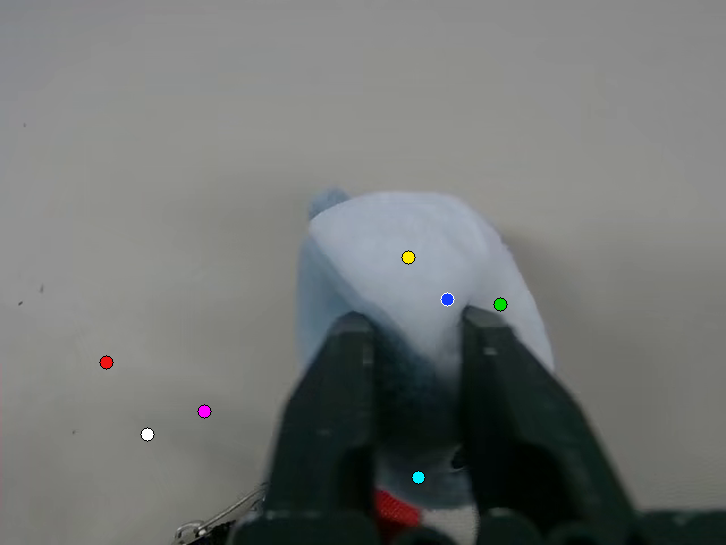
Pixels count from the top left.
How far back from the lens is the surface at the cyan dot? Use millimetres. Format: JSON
{"result_mm": 89}

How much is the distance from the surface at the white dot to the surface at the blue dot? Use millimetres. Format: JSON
{"result_mm": 131}

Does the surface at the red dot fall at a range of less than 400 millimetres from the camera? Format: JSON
{"result": true}

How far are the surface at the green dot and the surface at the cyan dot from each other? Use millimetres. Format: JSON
{"result_mm": 39}

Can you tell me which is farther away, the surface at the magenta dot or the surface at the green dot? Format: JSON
{"result": "surface at the magenta dot"}

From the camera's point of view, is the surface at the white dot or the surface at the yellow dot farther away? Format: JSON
{"result": "surface at the white dot"}

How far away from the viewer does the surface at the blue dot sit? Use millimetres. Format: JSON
{"result_mm": 85}

